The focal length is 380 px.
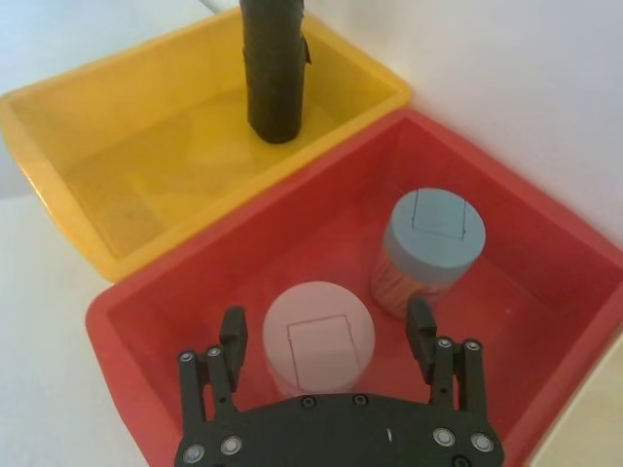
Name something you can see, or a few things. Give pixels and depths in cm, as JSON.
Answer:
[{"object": "grey-blue lid", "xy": [432, 229], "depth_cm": 19.4}, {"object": "pink-lidded jar", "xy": [318, 341], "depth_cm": 16.1}]

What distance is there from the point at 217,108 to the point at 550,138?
0.868 feet

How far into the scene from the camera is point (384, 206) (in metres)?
0.296

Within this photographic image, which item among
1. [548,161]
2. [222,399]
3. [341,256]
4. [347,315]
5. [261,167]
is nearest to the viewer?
[222,399]

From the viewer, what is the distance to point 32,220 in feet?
0.924

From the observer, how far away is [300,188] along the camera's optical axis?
0.226 meters

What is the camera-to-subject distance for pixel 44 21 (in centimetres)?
40.8

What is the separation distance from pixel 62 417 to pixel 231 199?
6.26 inches

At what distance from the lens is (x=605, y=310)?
0.617ft

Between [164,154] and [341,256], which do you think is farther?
[164,154]

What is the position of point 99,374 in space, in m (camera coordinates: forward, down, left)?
(0.229, 0.085, 0.129)

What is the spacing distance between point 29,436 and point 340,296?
0.197 meters

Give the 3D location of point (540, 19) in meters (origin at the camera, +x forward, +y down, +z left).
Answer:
(0.193, -0.109, -0.116)

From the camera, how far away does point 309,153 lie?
23.6cm

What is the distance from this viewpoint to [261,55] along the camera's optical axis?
0.259 metres

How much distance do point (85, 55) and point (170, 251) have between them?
12.24 inches

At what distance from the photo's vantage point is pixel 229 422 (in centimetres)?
11.2

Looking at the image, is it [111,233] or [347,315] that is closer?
[347,315]
